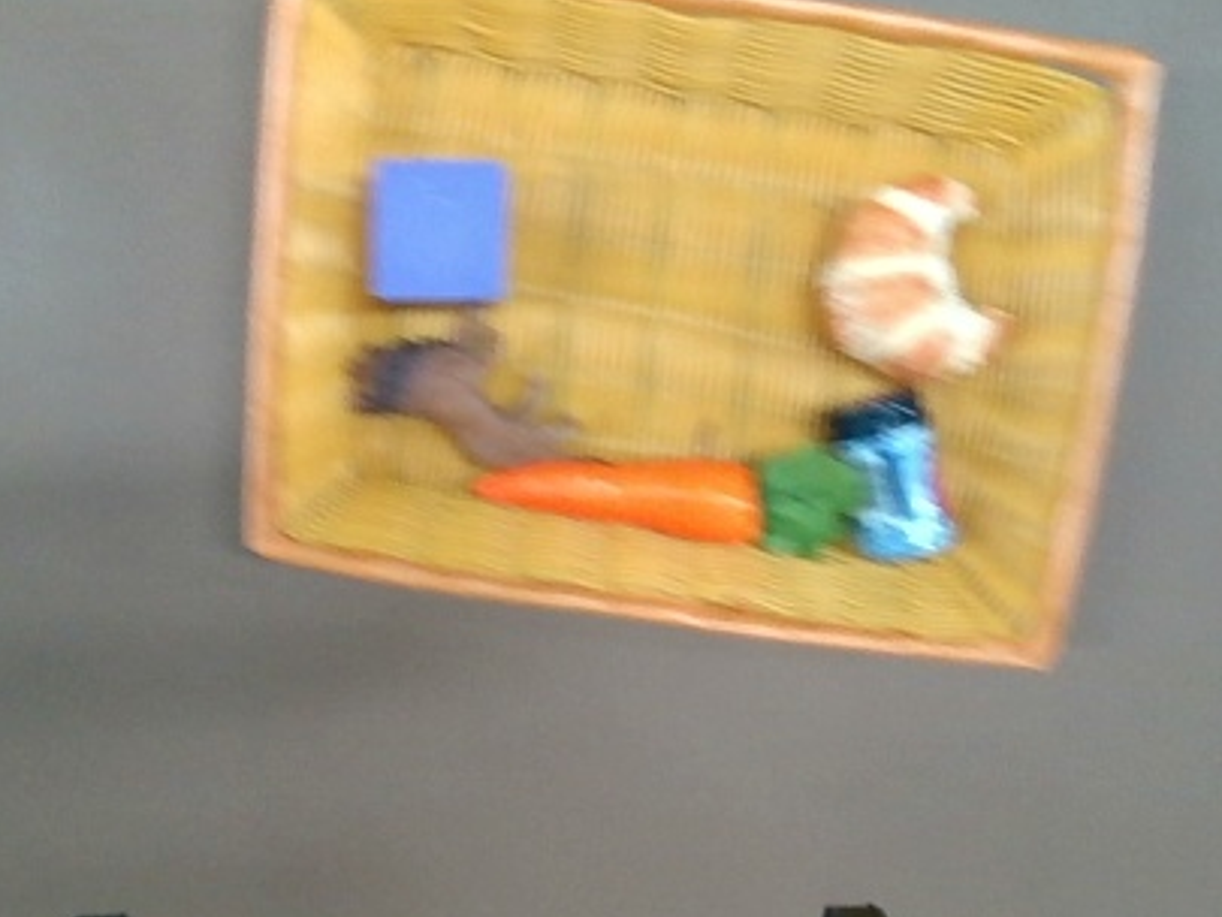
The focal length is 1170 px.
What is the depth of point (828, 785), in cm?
63.6
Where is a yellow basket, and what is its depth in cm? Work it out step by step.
Location: (686, 134)
Opposite edges: (257, 243), (1120, 365)
Size in pixels = sqrt((1120 - 257)^2 + (365 - 243)^2) = 872 px
Physical size: about 40.1 cm
Depth = focal length * physical size / size in pixels = 1170 * 40.1 / 872 = 53.8 cm
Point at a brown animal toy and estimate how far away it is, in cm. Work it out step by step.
Location: (429, 378)
Opposite edges: (385, 348), (573, 437)
Size in pixels = sqrt((573 - 385)^2 + (437 - 348)^2) = 208 px
Physical size: about 10.4 cm
Depth = focal length * physical size / size in pixels = 1170 * 10.4 / 208 = 58.5 cm
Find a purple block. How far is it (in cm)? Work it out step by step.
Location: (439, 227)
Opposite edges: (436, 303), (442, 161)
Size in pixels = sqrt((442 - 436)^2 + (303 - 161)^2) = 142 px
Physical size: about 6.3 cm
Depth = focal length * physical size / size in pixels = 1170 * 6.3 / 142 = 51.9 cm
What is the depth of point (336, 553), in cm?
55.6
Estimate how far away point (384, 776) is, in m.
0.637
